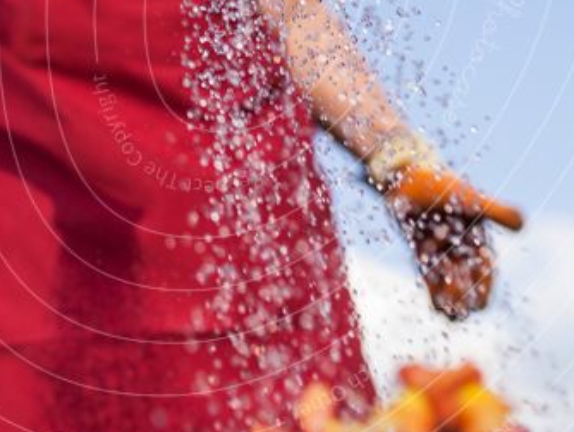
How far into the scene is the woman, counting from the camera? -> 206cm
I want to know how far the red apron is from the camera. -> 202cm
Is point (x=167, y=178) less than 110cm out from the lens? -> no
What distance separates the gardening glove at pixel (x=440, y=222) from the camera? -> 196cm
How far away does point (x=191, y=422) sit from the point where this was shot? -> 197cm
